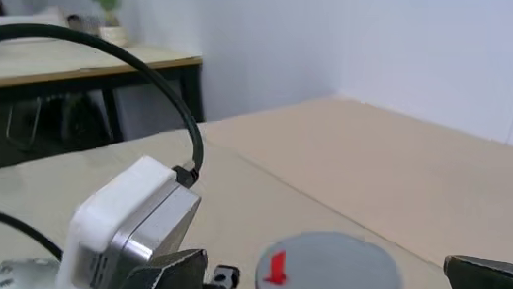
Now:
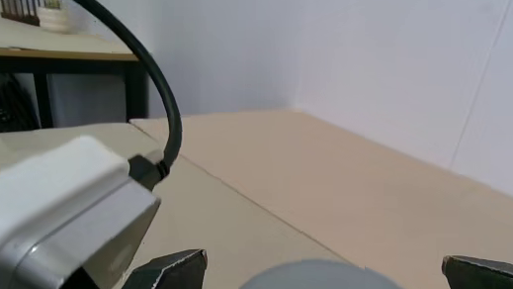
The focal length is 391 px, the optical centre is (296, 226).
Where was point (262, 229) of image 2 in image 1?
[306, 216]
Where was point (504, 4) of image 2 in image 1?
out of view
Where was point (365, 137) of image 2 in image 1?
[411, 115]
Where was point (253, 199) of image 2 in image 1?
[298, 188]
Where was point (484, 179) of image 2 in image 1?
out of view
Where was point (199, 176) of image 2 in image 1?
[247, 171]
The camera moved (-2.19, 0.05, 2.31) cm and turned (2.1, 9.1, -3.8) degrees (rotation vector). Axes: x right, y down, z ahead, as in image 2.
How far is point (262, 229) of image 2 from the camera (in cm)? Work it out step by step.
Match in image 1: (306, 216)
Lens distortion: small
With the camera's turn undone = (306, 216) rotated by (-2.1, -9.1, 3.8) degrees = (244, 229)
Parallax in x = 244 − 262 = -18 px
Pixels from centre = 244 − 296 = -52 px
Depth = (focal length × move right − pixels from centre × move ahead) ÷ parallax = (391 × (-2.19) − (-52) × 2.31) ÷ (-18) = (-856.29 − (-120.12)) ÷ (-18) = -736.17 ÷ (-18) = 40.9 cm
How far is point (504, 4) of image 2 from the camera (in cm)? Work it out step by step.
Match in image 1: out of view, so can't triangulate
Estimated depth ≈ 58.2 cm
